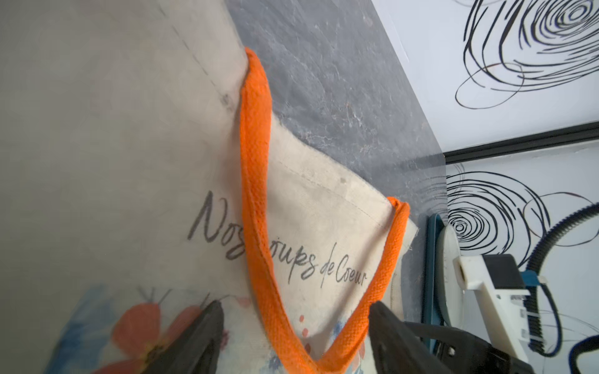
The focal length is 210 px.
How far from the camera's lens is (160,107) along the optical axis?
0.09 meters

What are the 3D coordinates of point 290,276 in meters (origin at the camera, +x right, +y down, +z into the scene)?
(-0.005, 0.051, 0.131)

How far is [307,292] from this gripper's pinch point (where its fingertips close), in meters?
0.05

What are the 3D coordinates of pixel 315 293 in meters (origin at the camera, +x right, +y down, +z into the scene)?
(0.013, 0.068, 0.145)

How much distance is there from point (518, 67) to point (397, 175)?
37.0 centimetres

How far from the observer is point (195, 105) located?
10.1 cm

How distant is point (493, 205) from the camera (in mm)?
580

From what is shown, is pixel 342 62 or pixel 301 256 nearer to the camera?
pixel 301 256

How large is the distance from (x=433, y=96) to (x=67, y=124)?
0.64 meters

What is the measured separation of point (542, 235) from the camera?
0.50 m

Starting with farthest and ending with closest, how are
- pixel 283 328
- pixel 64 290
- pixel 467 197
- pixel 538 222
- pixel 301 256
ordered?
pixel 467 197 → pixel 538 222 → pixel 301 256 → pixel 283 328 → pixel 64 290

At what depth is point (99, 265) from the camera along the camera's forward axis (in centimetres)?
8.0

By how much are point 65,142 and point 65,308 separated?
0.178ft

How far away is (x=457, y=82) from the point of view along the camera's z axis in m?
0.48

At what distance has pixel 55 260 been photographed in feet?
0.24

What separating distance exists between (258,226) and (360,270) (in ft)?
0.37

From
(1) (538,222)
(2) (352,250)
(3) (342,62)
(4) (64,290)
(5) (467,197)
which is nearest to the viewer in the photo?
(4) (64,290)

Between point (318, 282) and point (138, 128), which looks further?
point (318, 282)

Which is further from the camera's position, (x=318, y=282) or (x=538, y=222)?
(x=538, y=222)

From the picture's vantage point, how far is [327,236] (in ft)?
0.51

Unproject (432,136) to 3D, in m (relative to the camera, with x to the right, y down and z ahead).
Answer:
(0.356, -0.130, 0.551)

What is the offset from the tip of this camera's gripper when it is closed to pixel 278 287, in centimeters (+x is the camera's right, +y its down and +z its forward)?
(-1.2, 0.4, 2.9)

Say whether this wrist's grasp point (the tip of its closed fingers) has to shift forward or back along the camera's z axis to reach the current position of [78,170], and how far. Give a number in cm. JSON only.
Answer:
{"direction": "back", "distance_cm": 2.0}

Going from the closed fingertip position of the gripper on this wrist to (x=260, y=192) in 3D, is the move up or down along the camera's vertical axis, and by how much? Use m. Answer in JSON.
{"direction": "up", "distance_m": 0.049}

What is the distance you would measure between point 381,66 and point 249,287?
1.191 ft

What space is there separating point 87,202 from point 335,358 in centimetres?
15.8

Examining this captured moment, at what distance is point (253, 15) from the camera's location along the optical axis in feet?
0.51
